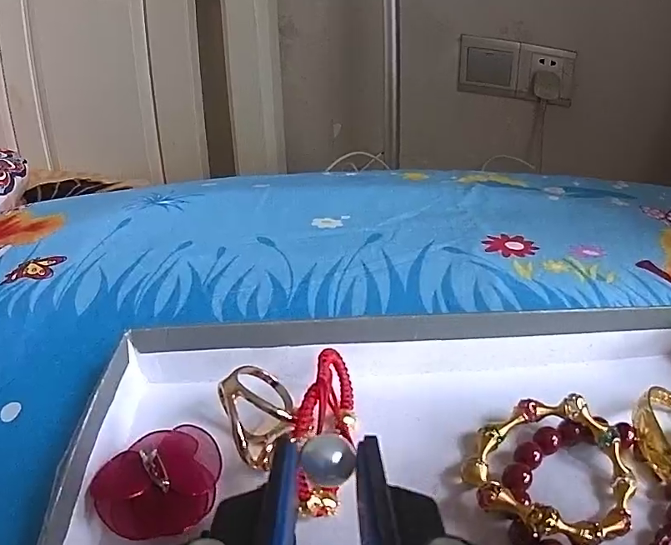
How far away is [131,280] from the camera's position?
0.307m

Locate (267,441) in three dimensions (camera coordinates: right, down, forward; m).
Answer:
(-0.025, 0.062, 0.183)

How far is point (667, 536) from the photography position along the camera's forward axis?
13.4 cm

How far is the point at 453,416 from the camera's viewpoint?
0.202m

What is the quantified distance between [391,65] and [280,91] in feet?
0.594

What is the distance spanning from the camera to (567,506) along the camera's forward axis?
162 mm

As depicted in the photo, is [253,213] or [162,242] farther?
[253,213]

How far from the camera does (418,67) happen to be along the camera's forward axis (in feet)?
2.348

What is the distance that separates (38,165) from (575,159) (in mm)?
934

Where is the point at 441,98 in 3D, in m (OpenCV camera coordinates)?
(0.158, -0.263, 0.732)

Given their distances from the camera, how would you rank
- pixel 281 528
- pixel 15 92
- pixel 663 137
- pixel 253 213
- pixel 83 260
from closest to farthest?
1. pixel 281 528
2. pixel 83 260
3. pixel 253 213
4. pixel 663 137
5. pixel 15 92

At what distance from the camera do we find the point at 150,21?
0.685 metres

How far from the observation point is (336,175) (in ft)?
1.438

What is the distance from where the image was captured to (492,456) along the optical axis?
0.183 m

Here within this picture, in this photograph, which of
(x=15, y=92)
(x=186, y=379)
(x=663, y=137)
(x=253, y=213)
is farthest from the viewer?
(x=15, y=92)

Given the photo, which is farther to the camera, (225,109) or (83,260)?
(225,109)

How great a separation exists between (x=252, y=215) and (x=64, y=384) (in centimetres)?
19.2

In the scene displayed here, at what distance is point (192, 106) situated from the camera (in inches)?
29.52

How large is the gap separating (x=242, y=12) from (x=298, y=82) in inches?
5.82

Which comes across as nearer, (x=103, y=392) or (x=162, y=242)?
(x=103, y=392)

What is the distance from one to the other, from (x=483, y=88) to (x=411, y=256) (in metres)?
0.499

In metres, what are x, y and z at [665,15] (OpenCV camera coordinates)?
(0.495, -0.406, 0.591)

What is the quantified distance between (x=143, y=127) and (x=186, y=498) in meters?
0.747
